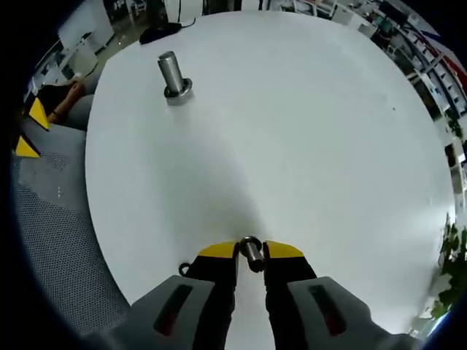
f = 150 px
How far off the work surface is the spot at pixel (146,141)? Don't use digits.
Zero millimetres.
